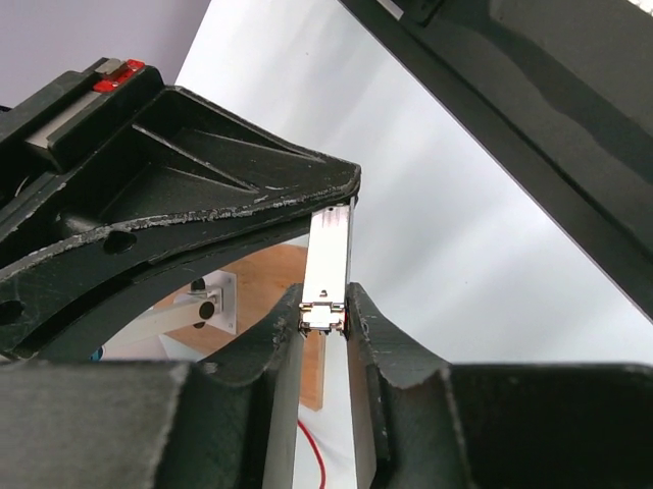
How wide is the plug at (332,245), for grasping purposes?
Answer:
About 1.3 centimeters
